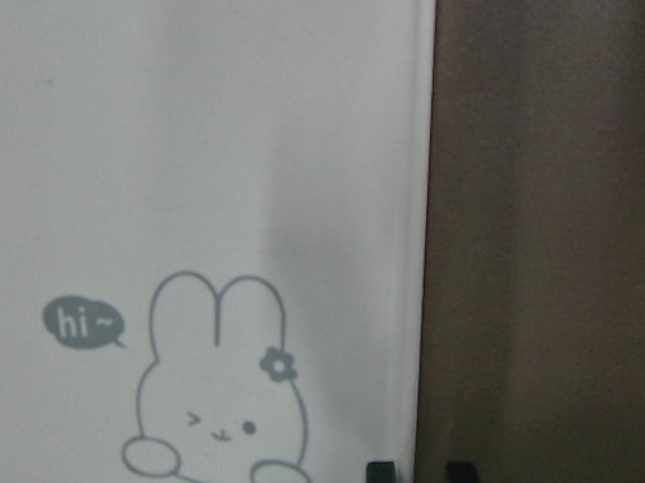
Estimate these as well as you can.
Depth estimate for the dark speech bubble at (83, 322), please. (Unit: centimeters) 17.8
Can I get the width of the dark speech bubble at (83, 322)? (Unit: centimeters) 1.6
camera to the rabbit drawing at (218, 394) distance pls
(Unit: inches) 6.6
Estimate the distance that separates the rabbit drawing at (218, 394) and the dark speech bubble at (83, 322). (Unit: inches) 1.9
